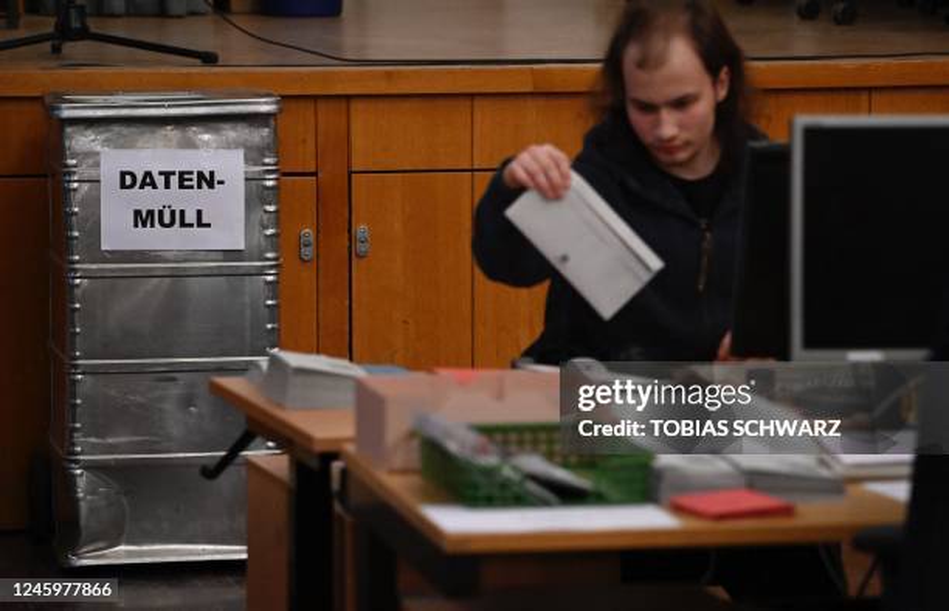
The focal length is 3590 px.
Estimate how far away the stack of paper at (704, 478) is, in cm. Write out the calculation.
Edge pixels: (653, 484), (743, 476)
Actual span ≈ 11.0 cm
Apparent span = √((743 − 653)² + (484 − 476)²) = 90 px
Distance = focal length × actual span ÷ apparent span = 3590 × 11.0 ÷ 90 = 438.8 cm
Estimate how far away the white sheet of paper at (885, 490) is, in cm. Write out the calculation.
Edge pixels: (863, 486), (910, 490)
Actual span ≈ 6.0 cm
Apparent span = √((910 − 863)² + (490 − 486)²) = 47 px
Distance = focal length × actual span ÷ apparent span = 3590 × 6.0 ÷ 47 = 458.3 cm
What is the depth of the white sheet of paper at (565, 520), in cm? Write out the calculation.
Edge pixels: (427, 518), (678, 518)
Actual span ≈ 29.3 cm
Apparent span = 678 − 427 = 251 px
Distance = focal length × actual span ÷ apparent span = 3590 × 29.3 ÷ 251 = 419.1 cm
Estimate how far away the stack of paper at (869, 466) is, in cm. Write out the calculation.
Edge pixels: (824, 459), (914, 459)
Actual span ≈ 12.0 cm
Apparent span = 914 − 824 = 90 px
Distance = focal length × actual span ÷ apparent span = 3590 × 12.0 ÷ 90 = 478.7 cm
